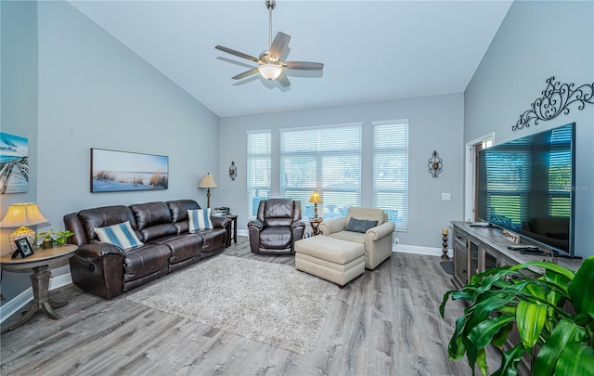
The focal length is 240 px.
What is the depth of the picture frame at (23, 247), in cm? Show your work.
Edges: (19, 238), (28, 256)
Actual size ≈ 20.1 cm
Apparent size = √((28 − 19)² + (256 − 238)²) = 20 px
Distance from the camera = focal length × actual size ÷ apparent size = 240 × 20.1 ÷ 20 = 241.2 cm
